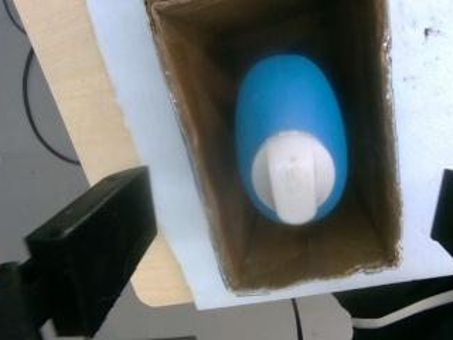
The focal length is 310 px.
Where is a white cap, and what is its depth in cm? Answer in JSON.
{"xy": [293, 166], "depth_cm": 11.1}
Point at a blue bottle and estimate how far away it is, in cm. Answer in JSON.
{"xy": [289, 132], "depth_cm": 12.4}
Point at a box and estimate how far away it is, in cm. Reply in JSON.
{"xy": [323, 245], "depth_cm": 19.5}
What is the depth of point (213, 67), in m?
0.211
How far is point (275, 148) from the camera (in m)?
0.118
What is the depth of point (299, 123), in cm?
12.8
